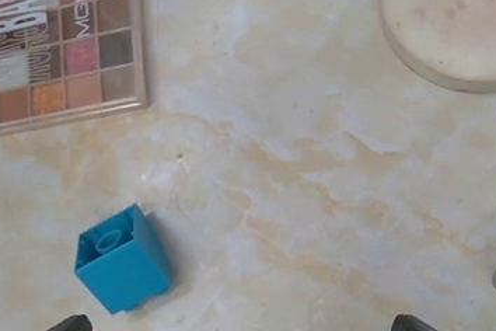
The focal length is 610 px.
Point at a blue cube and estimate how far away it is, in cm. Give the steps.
Pixel: (124, 268)
Edges: (84, 283), (158, 243)
Apparent size = √((158 - 84)² + (283 - 243)²) = 84 px
True size ≈ 3.6 cm
Depth = focal length · true size / apparent size = 610 · 3.6 / 84 = 26.1 cm
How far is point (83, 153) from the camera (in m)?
0.30
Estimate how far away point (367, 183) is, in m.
0.27
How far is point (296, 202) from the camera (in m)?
0.28
